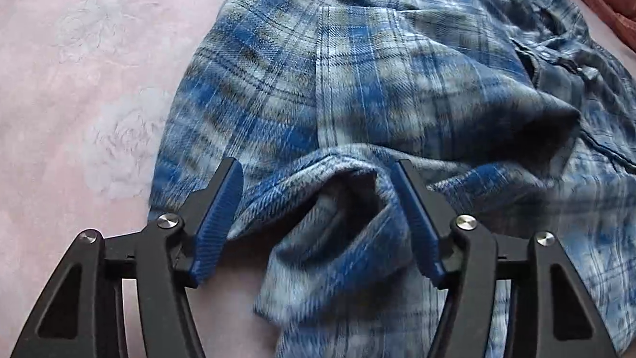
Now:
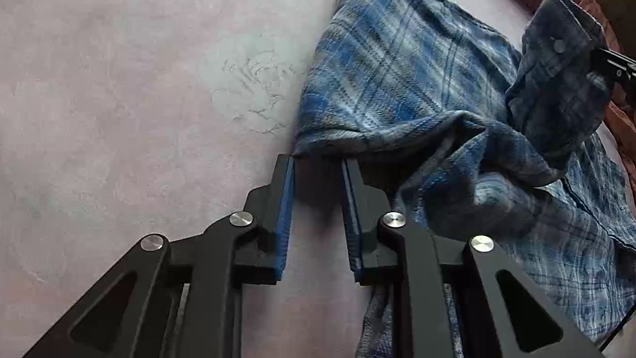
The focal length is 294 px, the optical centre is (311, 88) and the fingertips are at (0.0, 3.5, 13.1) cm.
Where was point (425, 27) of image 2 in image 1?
[344, 9]
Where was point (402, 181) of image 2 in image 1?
[278, 240]
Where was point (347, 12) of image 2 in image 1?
[212, 35]
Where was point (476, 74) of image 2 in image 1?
[416, 49]
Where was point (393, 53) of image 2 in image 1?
[277, 69]
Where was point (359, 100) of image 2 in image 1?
[228, 144]
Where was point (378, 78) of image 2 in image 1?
[255, 107]
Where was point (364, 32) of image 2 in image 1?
[234, 54]
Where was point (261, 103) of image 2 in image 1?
[126, 169]
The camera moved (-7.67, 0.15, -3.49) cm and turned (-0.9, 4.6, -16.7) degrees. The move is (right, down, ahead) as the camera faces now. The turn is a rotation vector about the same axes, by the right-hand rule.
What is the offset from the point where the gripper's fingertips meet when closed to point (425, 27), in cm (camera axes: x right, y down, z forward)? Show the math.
Match in image 1: (344, 9)
Lens distortion: too large to triangulate
Depth ≈ 24.0 cm
Right of the camera ≈ 10.0 cm
Down from the camera ≈ -5.4 cm
Offset = (right, down, depth) − fingertips = (10.0, -5.4, 24.0) − (0.0, 3.5, 13.1) = (10.0, -8.9, 10.9) cm
Between the fingers? no
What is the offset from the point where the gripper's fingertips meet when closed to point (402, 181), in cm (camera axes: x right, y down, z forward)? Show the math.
Match in image 1: (278, 240)
Lens distortion: noticeable, but triangulation still works here
Corrected for the turn = (278, 240) rotated by (0.9, -4.6, 16.7) degrees = (212, 218)
Shift in x = 212 − 402 = -190 px
Pixels from centre = 212 − 311 = -99 px
Depth = (focal length × move right − pixels from centre × move ahead) / shift = (294 × (-7.67) − (-99) × (-3.49)) / (-190) = (-2254.98 − 345.51) / (-190) = -2600.49 / (-190) = 13.7 cm
Right of the camera ≈ 4.5 cm
Down from the camera ≈ 4.7 cm
Offset = (right, down, depth) − fingertips = (4.5, 4.7, 13.7) − (0.0, 3.5, 13.1) = (4.5, 1.2, 0.6) cm
Between the fingers? maybe
